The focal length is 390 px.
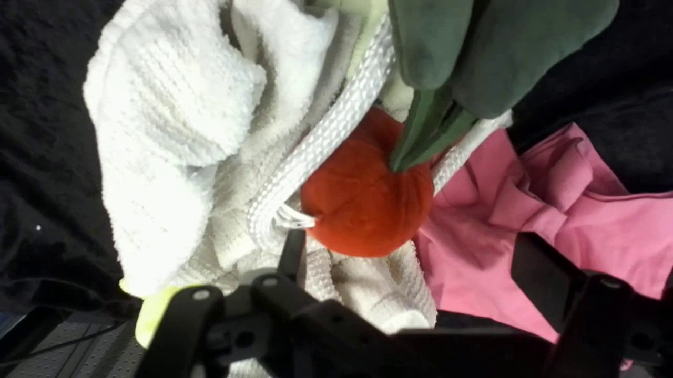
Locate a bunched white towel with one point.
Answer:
(168, 121)

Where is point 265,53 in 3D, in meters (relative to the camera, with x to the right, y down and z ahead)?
(-0.035, -0.066, 0.183)

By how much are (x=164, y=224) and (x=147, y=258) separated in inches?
1.01

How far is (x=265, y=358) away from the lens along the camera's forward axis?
0.371 ft

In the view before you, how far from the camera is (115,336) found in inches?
45.90

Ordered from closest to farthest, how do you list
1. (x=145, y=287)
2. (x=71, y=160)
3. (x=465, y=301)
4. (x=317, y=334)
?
1. (x=317, y=334)
2. (x=145, y=287)
3. (x=465, y=301)
4. (x=71, y=160)

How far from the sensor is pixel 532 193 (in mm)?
260

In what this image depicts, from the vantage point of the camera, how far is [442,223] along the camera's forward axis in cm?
27.7

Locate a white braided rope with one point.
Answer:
(331, 132)

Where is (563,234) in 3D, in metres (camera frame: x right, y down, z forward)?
(0.148, 0.029, 0.254)

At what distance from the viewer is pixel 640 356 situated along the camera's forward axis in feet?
0.37

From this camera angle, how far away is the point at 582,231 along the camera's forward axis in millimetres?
252

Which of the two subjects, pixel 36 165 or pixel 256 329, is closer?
pixel 256 329

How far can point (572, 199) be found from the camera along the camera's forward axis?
0.814 feet

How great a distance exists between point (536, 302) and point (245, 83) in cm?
14.9

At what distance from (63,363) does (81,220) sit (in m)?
0.80

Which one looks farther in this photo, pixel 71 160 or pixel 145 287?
pixel 71 160

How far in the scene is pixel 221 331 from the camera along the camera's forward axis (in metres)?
0.11

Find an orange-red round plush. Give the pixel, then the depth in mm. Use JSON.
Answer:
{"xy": [368, 199], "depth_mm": 180}

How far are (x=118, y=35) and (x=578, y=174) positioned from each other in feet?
0.88
